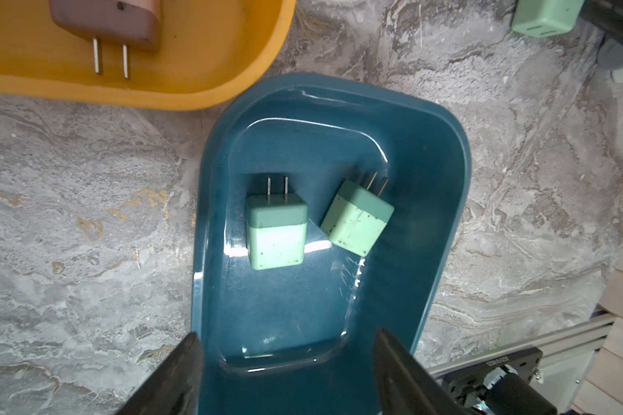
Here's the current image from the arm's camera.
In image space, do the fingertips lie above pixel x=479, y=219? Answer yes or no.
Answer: No.
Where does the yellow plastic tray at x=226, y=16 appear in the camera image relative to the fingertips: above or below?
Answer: Above.
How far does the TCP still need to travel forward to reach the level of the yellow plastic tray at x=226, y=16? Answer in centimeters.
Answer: 11 cm.
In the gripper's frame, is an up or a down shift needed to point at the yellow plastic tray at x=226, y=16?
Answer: Up.
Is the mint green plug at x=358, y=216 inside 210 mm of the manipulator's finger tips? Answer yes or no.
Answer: Yes.
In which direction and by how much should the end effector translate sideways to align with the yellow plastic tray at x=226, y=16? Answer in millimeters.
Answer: Left 36 mm.
